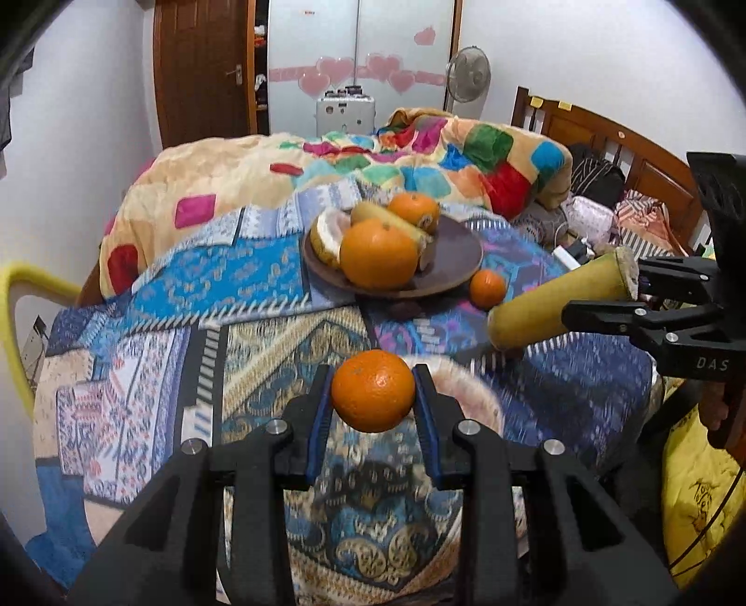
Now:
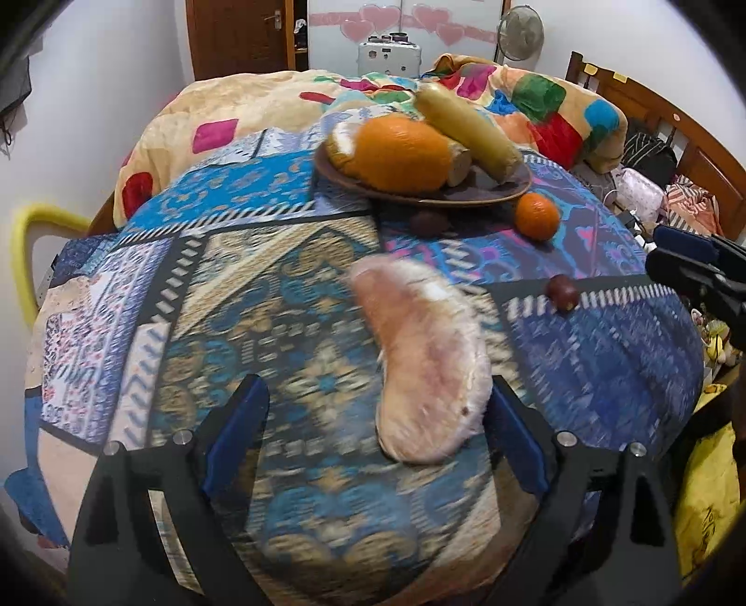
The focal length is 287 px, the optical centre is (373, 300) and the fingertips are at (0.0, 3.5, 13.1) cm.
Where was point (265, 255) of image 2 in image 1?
[282, 346]
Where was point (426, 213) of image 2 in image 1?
[401, 302]
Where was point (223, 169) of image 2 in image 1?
[216, 255]
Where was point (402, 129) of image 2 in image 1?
[380, 240]
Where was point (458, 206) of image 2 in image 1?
[426, 295]
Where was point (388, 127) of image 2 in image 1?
[369, 238]
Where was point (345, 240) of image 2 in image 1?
[341, 330]
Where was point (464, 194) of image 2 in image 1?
[430, 278]
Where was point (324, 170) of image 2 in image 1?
[314, 265]
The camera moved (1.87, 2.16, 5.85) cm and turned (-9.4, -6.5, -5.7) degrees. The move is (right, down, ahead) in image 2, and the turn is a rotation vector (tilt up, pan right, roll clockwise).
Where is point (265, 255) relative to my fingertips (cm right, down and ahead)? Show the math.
Match in image 1: (282, 346)
Lens distortion: small
With the camera's turn undone = (282, 346) rotated by (9.4, 6.5, 5.7) degrees = (316, 291)
Disparity in x = 316 - 265 = 51 px
Pixels from centre = 316 - 373 = -57 px
Depth = (focal length * move right - pixels from centre * move ahead) / disparity = (287 * 1.87 - (-57) * 5.85) / 51 = (536.69 - (-333.45)) / 51 = 870.14 / 51 = 17.1 cm
Right of the camera ~ -6.9 cm
Down from the camera ~ -2.9 cm
Offset = (right, down, depth) - fingertips = (-6.9, -2.9, 17.1) - (0.0, 3.5, 13.1) = (-6.9, -6.4, 4.0) cm
Is that point where the fingertips would close? no
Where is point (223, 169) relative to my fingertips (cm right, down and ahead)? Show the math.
Match in image 1: (216, 255)
Lens distortion: too large to triangulate
Estimated depth ~ 24.3 cm
Right of the camera ~ -15.5 cm
Down from the camera ~ -13.5 cm
Offset = (right, down, depth) - fingertips = (-15.5, -13.5, 24.3) - (0.0, 3.5, 13.1) = (-15.5, -17.0, 11.2) cm
Is that point where the fingertips would close? no
